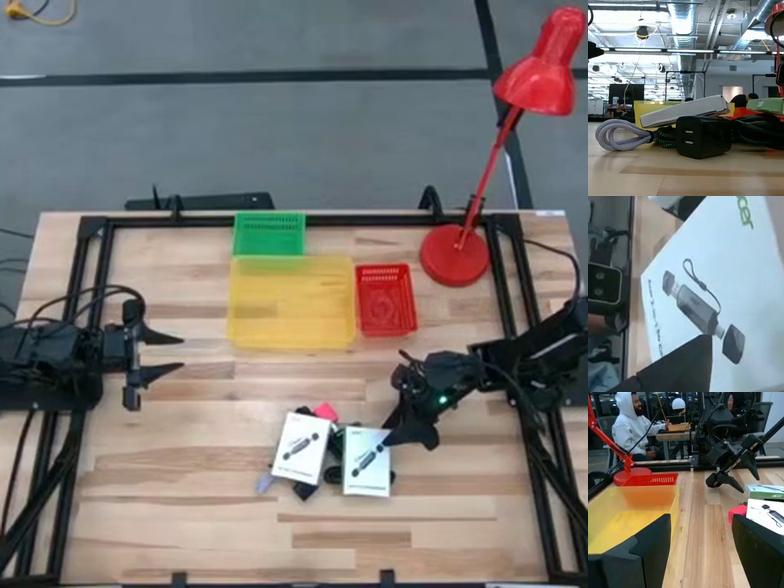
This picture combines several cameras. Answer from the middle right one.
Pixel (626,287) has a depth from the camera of 14.7 inches.
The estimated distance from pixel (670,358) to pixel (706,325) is 2.2 inches.
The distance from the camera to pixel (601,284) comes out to 14.2 inches.
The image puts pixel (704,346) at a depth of 3.8 inches.
